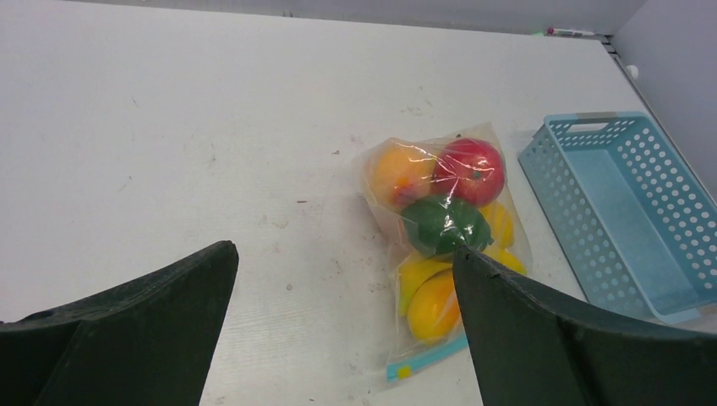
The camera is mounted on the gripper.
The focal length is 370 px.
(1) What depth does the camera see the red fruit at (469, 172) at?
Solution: 366 millimetres
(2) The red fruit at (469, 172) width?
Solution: 70 millimetres
